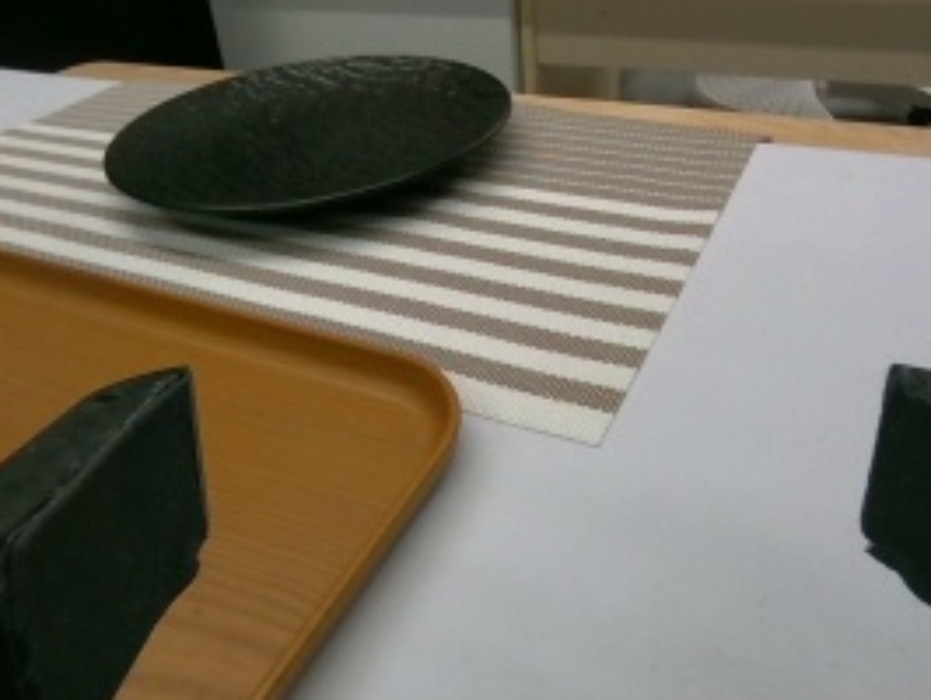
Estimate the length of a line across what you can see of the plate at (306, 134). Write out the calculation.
True size ≈ 20.2 cm
Edges: (105, 164), (510, 106)
Size in pixels = √((510 - 105)² + (164 - 106)²) = 409 px
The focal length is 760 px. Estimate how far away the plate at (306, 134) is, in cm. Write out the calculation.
Depth = focal length × true size / size in pixels = 760 × 20.2 / 409 = 37.5 cm
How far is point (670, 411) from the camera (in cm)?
22.8
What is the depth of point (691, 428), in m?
0.221
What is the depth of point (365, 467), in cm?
21.6
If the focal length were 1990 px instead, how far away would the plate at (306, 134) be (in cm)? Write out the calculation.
Depth = focal length × true size / size in pixels = 1990 × 20.2 / 409 = 98.3 cm
